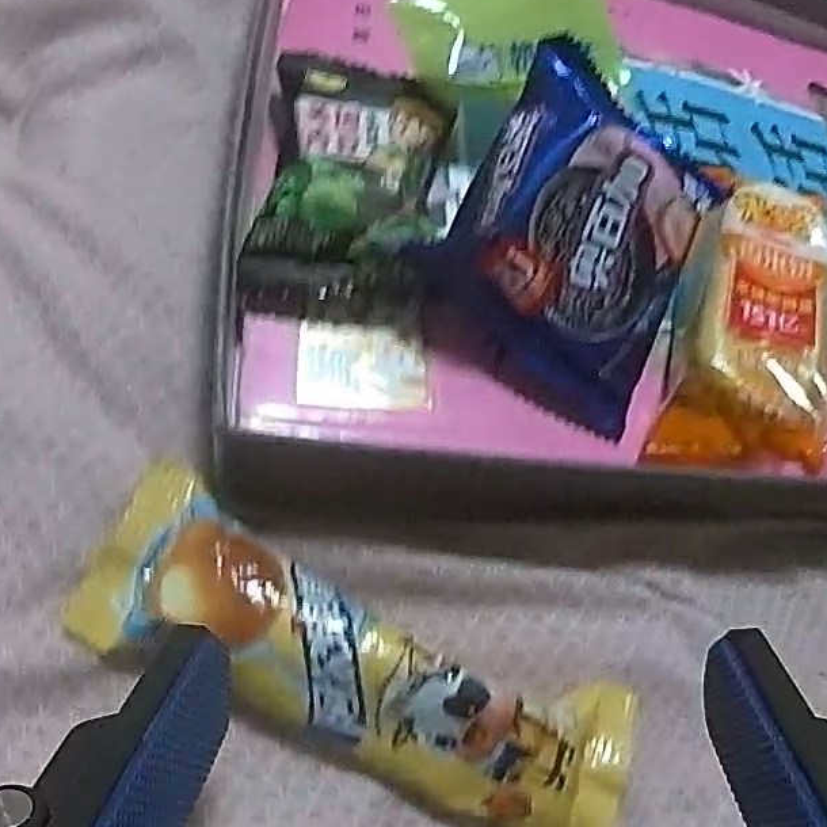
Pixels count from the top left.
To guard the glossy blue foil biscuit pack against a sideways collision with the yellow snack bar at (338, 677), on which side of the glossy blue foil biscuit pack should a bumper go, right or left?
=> left
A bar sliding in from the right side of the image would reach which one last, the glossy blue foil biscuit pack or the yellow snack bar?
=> the yellow snack bar
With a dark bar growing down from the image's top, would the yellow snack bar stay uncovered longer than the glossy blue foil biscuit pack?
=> yes
